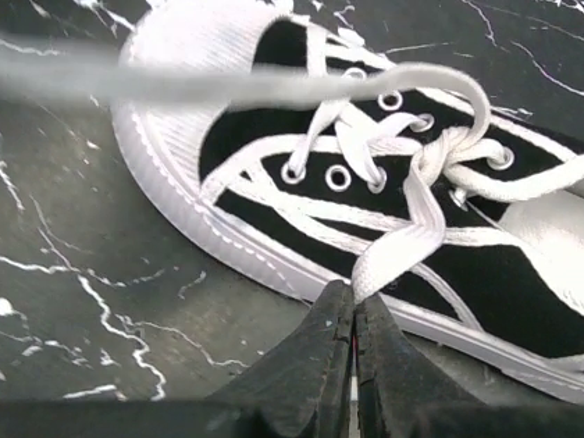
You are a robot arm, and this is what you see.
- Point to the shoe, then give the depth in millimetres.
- 509,285, 181 millimeters
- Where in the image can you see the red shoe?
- No red shoe in this image.
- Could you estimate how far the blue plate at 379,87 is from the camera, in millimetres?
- Not found.
